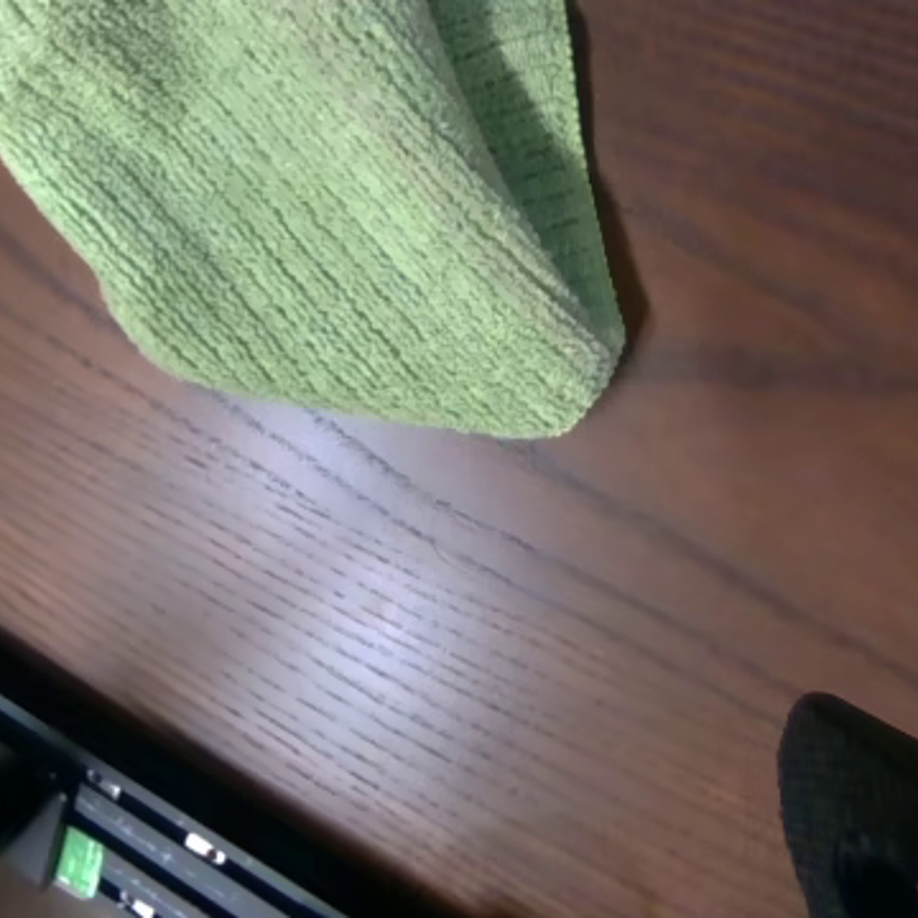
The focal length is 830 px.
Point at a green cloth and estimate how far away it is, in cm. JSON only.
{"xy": [299, 161], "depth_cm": 19.6}
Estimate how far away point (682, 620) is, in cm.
21.4
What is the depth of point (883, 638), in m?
0.197
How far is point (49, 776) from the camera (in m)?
0.281
